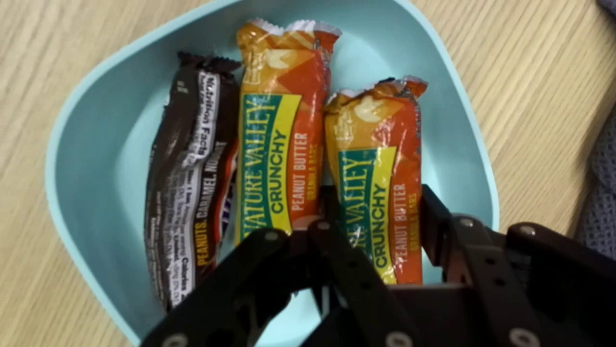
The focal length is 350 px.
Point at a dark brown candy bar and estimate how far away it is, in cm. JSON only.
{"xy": [185, 178], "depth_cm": 14.4}
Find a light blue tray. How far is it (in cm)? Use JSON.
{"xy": [80, 99], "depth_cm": 13.7}
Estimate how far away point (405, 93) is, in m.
0.146
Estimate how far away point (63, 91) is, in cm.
16.3
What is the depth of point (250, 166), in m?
0.144
